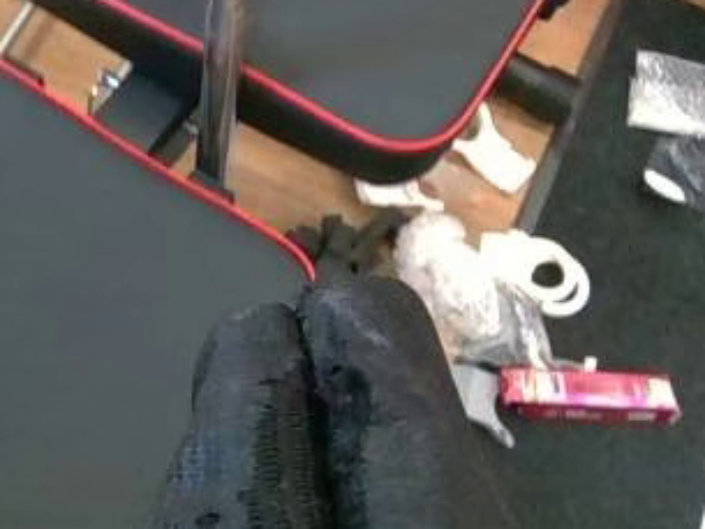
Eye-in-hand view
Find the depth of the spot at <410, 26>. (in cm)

42.8 cm.

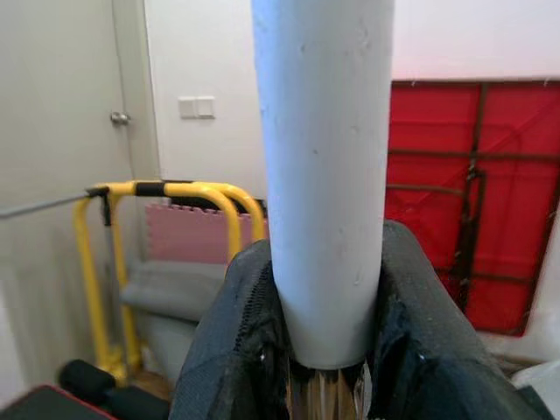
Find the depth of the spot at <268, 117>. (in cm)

6.3 cm.

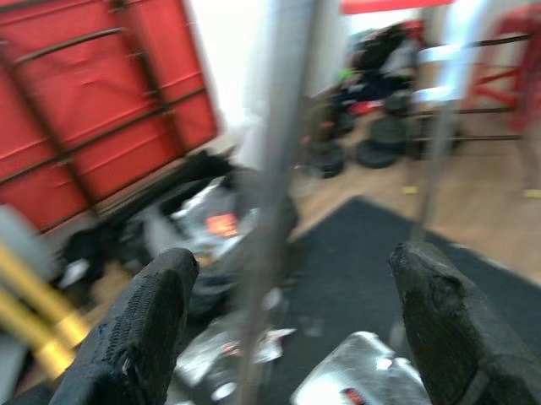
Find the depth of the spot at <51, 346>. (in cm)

98.5 cm.

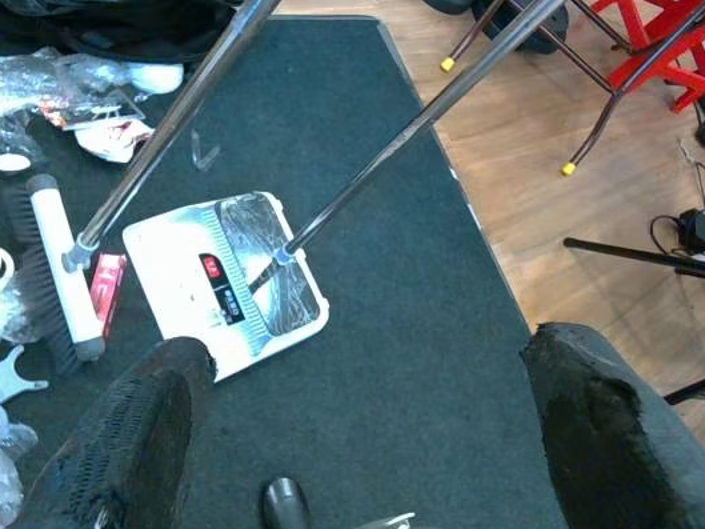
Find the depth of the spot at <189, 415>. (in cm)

8.9 cm.

